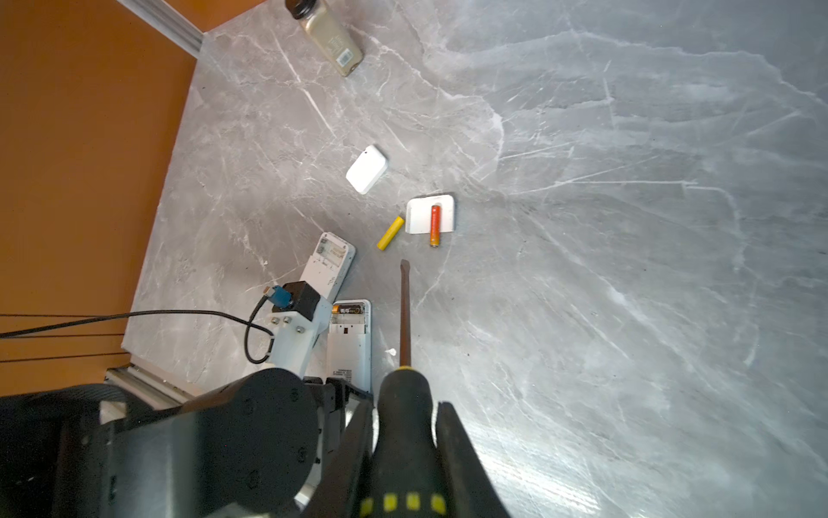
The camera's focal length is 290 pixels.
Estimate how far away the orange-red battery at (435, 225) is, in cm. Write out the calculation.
Actual size ~ 4.3 cm
Opposite edges: (435, 205), (435, 246)
Apparent size = 246 - 205 = 41 px
Distance = focal length * actual size / apparent size = 290 * 4.3 / 41 = 30.4 cm
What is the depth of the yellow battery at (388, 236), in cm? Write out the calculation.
Actual size ~ 4.3 cm
Opposite edges: (379, 249), (402, 218)
Apparent size = sqrt((402 - 379)**2 + (249 - 218)**2) = 39 px
Distance = focal length * actual size / apparent size = 290 * 4.3 / 39 = 32.0 cm
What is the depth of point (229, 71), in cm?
61.7
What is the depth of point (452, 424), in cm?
7.9
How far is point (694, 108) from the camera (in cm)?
23.8
